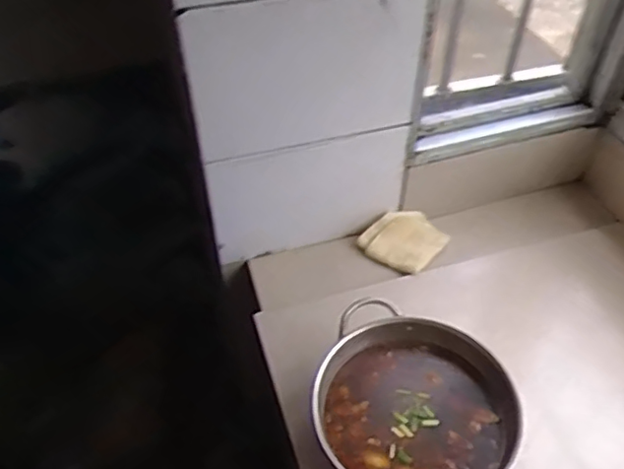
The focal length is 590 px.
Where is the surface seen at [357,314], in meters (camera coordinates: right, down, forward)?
(0.055, 0.097, 0.720)

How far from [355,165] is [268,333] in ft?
0.851

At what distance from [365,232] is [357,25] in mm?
323

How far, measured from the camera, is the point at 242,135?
0.762m

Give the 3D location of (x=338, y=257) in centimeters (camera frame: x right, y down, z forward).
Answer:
(3.9, 3.4, 88.6)

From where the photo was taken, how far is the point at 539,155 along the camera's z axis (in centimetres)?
94.4

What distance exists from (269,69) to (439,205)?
392mm

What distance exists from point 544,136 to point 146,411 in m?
1.011

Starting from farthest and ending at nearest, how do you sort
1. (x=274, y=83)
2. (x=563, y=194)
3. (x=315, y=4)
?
(x=563, y=194), (x=274, y=83), (x=315, y=4)

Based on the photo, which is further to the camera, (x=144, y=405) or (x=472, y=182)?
(x=144, y=405)

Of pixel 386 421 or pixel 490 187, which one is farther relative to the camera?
pixel 490 187

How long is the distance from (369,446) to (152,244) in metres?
0.877

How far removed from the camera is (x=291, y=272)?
87.9 cm

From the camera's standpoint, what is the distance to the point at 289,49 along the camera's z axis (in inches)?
26.42

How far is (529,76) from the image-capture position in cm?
100.4

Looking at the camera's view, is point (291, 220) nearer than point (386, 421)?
No

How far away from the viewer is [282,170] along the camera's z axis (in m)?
0.783

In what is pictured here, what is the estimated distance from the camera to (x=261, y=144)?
0.785 metres

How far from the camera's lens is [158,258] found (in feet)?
4.657

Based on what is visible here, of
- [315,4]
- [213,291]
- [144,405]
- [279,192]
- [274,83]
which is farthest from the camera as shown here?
[213,291]

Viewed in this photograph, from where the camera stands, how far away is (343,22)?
2.186ft

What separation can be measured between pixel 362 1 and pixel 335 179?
9.92 inches

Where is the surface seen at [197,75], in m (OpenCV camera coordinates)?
(-0.132, -0.183, 0.683)
